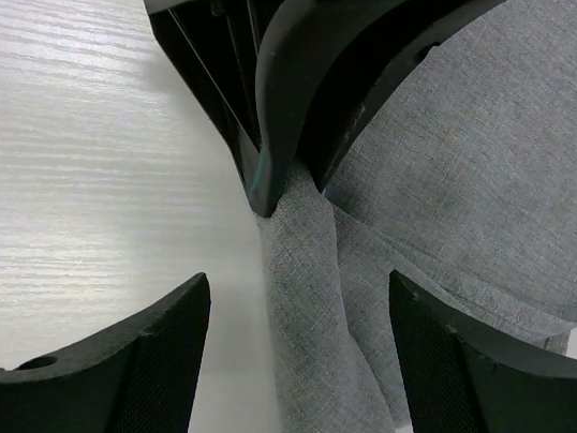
Straight-line distance, the point at (425, 107) to the point at (457, 188) (millimeters)? Answer in JSON.
=> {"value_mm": 42}
How far into the scene is the point at (198, 120), counting from the camera (millimeters)? Answer in JSON.
=> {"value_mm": 178}
Tell me which of the point at (356, 270) and the point at (8, 190) is more distant from the lens. Answer in JSON.
=> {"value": "point at (356, 270)"}
